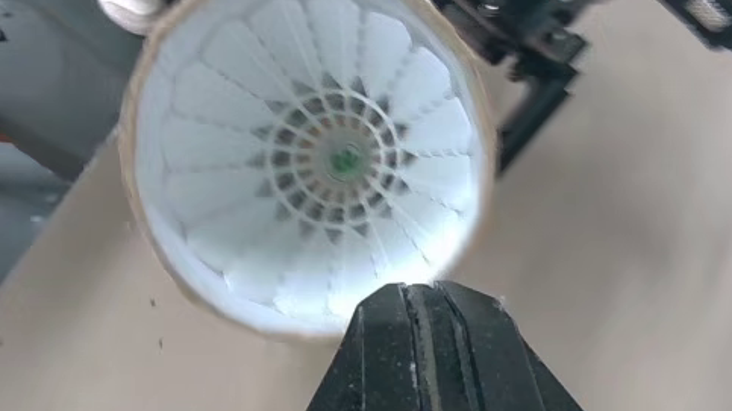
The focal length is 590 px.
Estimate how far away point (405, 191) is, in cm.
14.1
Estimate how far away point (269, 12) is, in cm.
11.4
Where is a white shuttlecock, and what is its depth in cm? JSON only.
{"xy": [323, 164], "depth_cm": 14.2}
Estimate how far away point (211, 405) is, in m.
0.219
